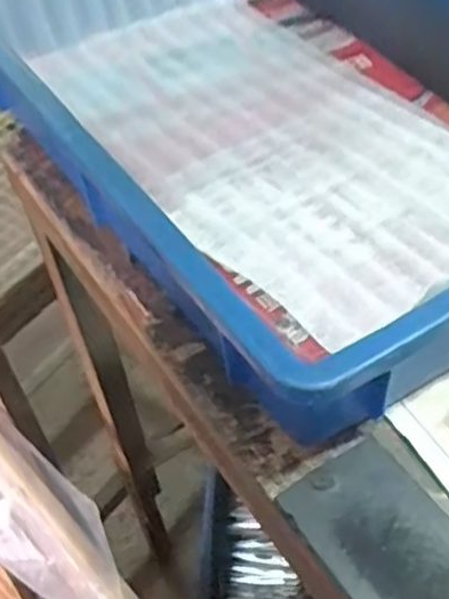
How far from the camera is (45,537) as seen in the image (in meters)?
0.719

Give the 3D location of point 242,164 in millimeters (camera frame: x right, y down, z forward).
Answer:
(13, -84, 527)

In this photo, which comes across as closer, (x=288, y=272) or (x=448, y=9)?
(x=288, y=272)

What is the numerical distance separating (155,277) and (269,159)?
0.123m

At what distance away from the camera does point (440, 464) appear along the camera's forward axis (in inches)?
14.60

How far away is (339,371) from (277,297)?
0.132 metres

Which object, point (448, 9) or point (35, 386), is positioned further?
point (35, 386)

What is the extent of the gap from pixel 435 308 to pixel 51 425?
930mm

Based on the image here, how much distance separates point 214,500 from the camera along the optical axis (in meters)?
0.989

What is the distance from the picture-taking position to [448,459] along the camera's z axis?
37.3 cm

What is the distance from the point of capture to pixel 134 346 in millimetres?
1197

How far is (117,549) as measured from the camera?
104.0 centimetres

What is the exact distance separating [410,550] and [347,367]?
0.086 meters

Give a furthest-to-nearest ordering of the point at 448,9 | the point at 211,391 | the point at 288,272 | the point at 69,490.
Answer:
1. the point at 69,490
2. the point at 448,9
3. the point at 288,272
4. the point at 211,391

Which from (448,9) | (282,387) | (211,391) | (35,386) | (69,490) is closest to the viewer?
(282,387)

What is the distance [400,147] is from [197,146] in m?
0.132

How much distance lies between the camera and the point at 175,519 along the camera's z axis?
1.079 m

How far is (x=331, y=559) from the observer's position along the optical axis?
0.329 m

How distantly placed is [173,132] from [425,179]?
0.560 ft

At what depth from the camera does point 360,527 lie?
1.104 ft

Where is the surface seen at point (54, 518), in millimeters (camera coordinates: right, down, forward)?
(-154, 198, 711)

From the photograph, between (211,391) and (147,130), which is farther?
(147,130)

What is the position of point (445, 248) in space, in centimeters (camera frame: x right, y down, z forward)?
(13.0, -3.0, 46.6)
